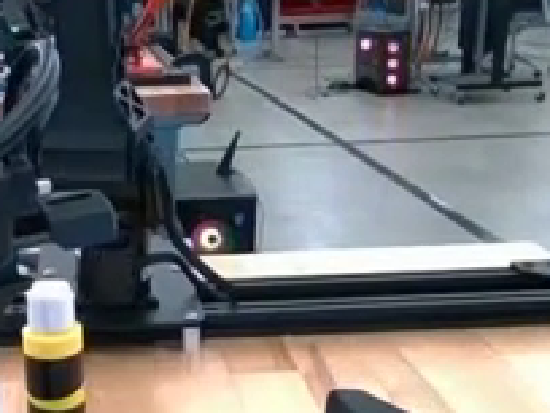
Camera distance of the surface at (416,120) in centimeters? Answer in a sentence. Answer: Along the camera's viewing axis, the surface at (416,120) is 553.5 centimetres out.
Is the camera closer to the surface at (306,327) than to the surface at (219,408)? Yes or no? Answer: No
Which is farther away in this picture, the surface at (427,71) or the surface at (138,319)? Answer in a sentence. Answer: For the surface at (427,71) versus the surface at (138,319), the deeper object is the surface at (427,71).
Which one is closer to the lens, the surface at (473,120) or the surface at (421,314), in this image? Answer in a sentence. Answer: In this photo, of the surface at (473,120) and the surface at (421,314), the one closer to the camera is the surface at (421,314).
